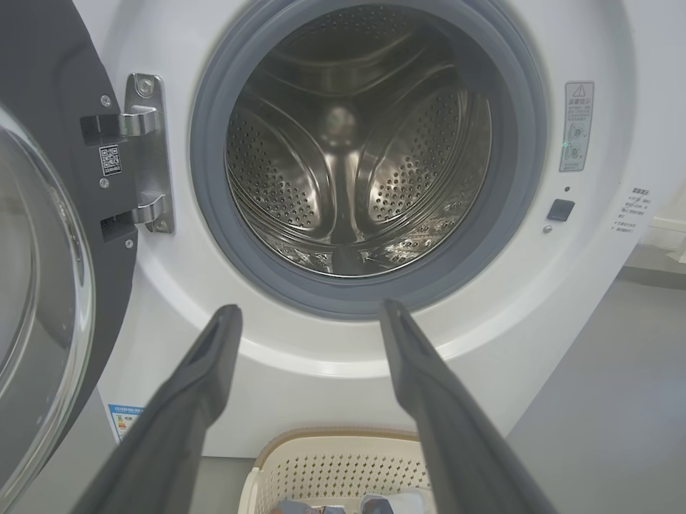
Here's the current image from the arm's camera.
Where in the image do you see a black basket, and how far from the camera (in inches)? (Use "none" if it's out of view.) none
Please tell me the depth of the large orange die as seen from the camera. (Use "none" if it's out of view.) none
What is the depth value of the cream basket? (Use "none" if it's out of view.) It's roughly 18.7in from the lens.
What distance is there between the white washing machine located at x=585, y=64 and the point at x=446, y=295? (Use "none" if it's out of view.) The distance is about 9.6in.
By what amount is the point at x=276, y=208 deeper than the point at x=671, y=39? Around 15.1in deeper.
